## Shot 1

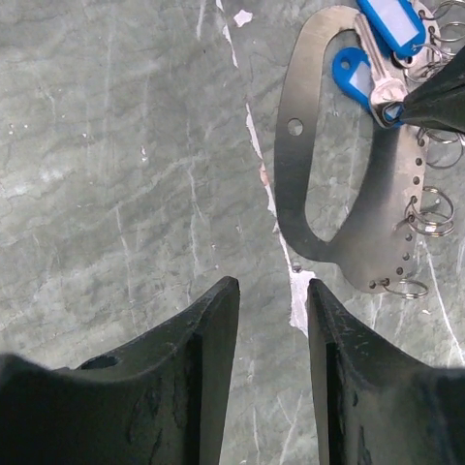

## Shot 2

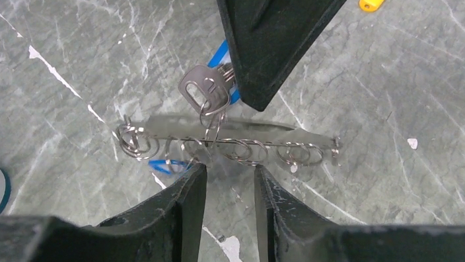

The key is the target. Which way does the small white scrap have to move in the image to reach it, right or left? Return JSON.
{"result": "left"}

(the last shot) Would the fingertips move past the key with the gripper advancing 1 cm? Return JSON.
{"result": false}

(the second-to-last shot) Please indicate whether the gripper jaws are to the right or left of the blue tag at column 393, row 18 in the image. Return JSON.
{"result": "left"}

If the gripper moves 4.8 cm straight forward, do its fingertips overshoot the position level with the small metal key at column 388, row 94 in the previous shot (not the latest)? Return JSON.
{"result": false}

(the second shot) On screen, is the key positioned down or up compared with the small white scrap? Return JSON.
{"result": "up"}

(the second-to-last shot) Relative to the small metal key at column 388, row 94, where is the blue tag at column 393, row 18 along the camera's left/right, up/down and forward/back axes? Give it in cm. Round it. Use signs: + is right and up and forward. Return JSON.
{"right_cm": 0, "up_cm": 4, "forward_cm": 0}

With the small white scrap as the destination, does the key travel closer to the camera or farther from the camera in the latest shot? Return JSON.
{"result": "farther"}

